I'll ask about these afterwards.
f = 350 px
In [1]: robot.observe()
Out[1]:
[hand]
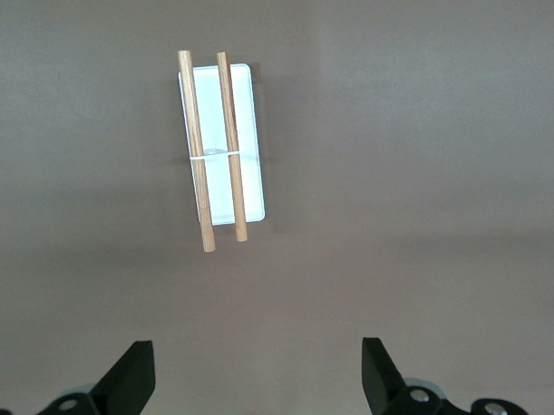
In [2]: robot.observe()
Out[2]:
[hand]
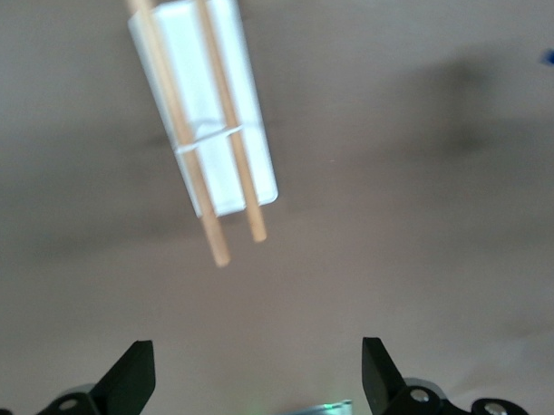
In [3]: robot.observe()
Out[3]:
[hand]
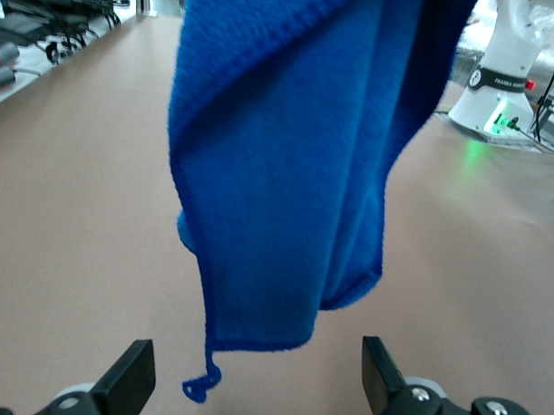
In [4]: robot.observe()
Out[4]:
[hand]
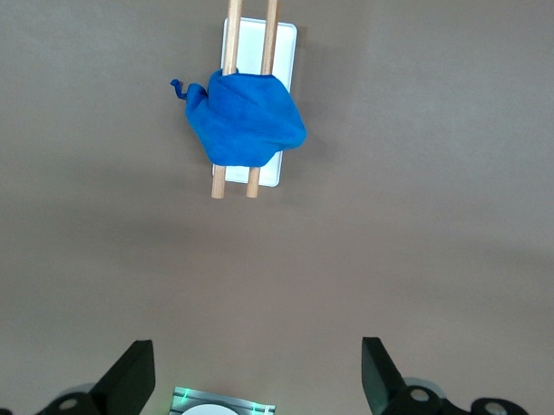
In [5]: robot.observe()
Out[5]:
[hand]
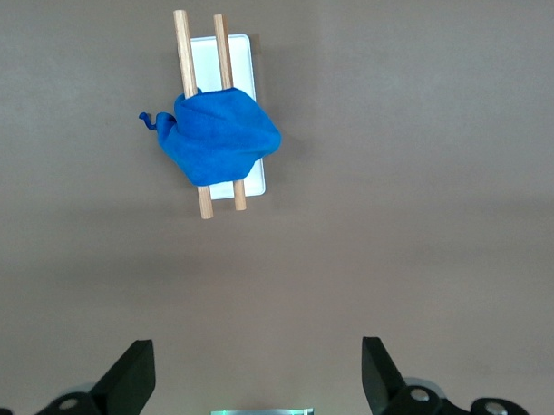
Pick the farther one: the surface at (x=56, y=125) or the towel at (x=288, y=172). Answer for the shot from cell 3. the surface at (x=56, y=125)
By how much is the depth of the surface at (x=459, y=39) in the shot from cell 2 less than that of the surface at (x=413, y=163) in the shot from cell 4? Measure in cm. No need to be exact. 13cm
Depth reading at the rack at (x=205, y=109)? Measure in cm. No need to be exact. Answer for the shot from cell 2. 40cm
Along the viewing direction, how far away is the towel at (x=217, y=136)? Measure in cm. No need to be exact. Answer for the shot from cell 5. 42cm
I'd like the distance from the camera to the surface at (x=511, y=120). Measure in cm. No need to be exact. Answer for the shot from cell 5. 55cm
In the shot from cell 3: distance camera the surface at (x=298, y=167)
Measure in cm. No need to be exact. 13cm
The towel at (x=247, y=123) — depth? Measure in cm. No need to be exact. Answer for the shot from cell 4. 41cm
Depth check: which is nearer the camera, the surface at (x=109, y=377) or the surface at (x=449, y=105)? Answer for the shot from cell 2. the surface at (x=109, y=377)
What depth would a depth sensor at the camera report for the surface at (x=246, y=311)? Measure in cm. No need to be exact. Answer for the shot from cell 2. 52cm
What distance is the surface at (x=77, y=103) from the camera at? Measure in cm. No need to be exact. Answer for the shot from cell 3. 63cm
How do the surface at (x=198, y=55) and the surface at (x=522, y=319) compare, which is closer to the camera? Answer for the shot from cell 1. the surface at (x=198, y=55)
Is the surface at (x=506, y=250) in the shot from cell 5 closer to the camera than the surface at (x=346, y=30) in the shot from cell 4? no
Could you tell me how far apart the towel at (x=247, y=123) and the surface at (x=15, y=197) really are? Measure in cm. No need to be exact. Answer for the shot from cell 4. 44cm
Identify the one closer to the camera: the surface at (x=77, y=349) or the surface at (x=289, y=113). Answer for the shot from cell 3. the surface at (x=289, y=113)
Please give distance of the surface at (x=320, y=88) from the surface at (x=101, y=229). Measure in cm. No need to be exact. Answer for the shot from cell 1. 41cm
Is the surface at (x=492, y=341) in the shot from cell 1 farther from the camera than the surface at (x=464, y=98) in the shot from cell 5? yes
